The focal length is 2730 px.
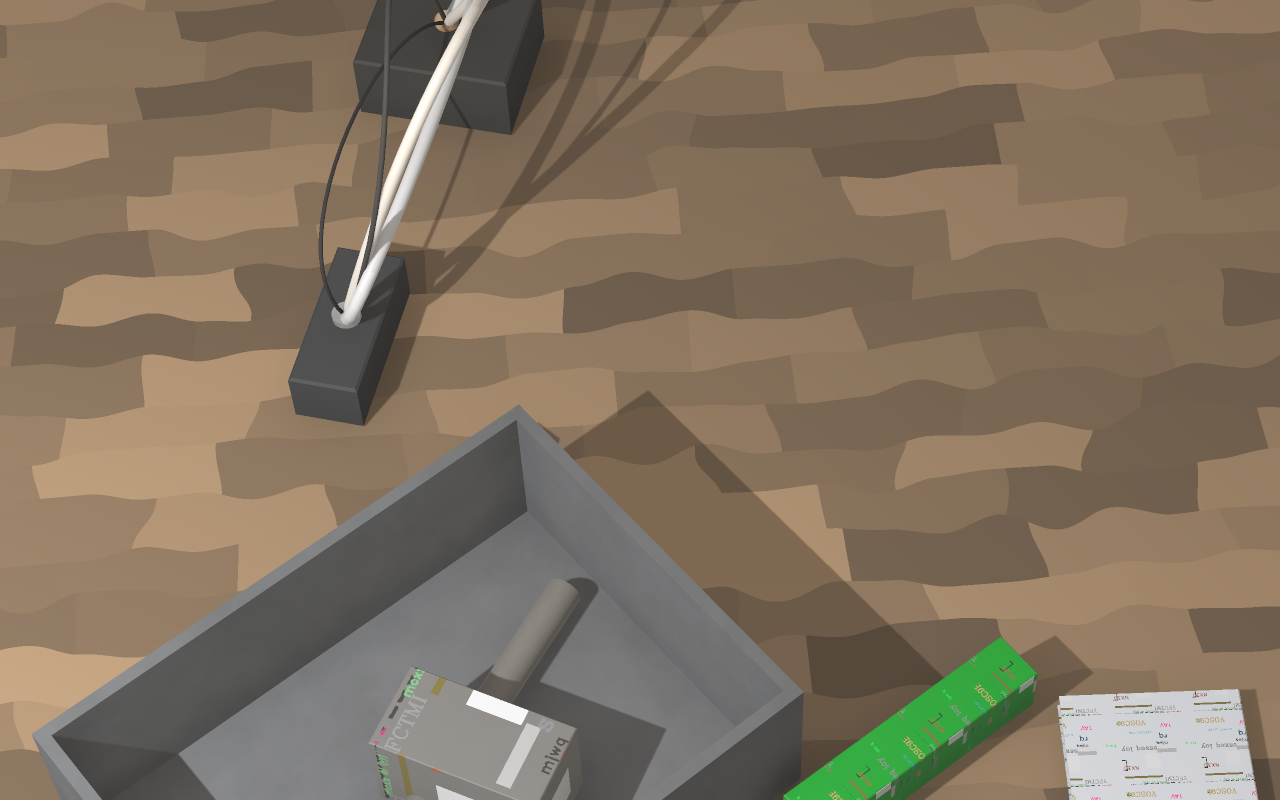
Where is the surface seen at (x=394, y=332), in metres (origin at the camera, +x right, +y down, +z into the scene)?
(-0.188, -0.052, 2.086)

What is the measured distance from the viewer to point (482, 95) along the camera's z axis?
2.170 meters

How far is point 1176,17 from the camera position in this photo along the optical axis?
225.6 cm

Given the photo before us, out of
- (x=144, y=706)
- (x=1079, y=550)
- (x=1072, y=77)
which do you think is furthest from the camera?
(x=1072, y=77)

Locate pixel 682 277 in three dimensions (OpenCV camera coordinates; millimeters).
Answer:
(33, -95, 2116)

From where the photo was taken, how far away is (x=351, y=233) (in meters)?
2.151

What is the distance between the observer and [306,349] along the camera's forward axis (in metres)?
2.028

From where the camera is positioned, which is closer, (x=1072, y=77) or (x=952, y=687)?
(x=952, y=687)

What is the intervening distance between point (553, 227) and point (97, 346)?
1.197 feet

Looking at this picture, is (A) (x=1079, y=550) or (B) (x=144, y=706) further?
(A) (x=1079, y=550)

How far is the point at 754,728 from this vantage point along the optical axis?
5.746 feet

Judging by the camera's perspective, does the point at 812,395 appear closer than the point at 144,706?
No

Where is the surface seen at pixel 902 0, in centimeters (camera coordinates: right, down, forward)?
(21.9, -33.3, 227.7)

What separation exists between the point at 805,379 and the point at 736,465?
94 mm

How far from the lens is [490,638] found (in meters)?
1.931

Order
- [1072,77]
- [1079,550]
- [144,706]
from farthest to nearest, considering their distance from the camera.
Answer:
[1072,77] → [1079,550] → [144,706]

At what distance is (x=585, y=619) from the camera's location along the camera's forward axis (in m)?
1.938

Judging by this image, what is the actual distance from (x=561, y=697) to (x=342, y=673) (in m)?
0.156

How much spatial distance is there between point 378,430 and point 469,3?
33.7 cm

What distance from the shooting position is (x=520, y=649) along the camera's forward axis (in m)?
1.896

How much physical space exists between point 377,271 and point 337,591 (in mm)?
250

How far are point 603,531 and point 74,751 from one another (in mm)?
383

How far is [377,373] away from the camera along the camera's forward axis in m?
2.056
